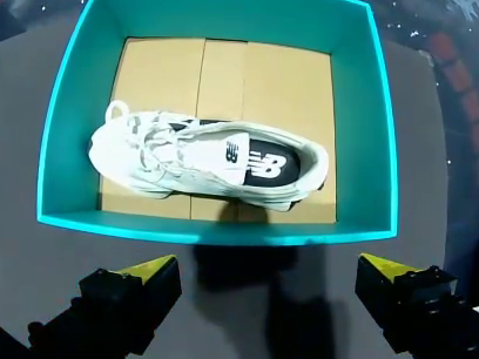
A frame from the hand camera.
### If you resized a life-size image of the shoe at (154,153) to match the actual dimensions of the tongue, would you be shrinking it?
Yes.

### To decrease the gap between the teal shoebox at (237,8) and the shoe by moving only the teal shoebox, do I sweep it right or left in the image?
Left.

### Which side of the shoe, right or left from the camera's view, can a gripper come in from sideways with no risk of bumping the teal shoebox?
Left.

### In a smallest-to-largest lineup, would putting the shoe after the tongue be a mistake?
No.

